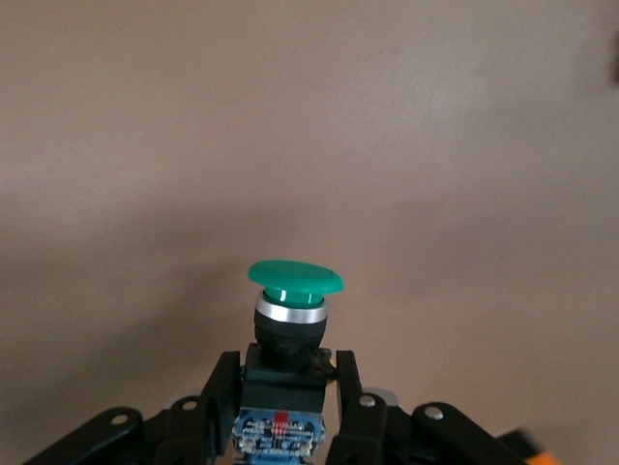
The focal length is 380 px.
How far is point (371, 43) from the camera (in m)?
0.282
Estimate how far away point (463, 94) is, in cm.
29.1
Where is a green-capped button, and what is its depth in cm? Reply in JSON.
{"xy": [297, 285], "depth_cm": 14.6}
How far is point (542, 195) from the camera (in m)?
0.307
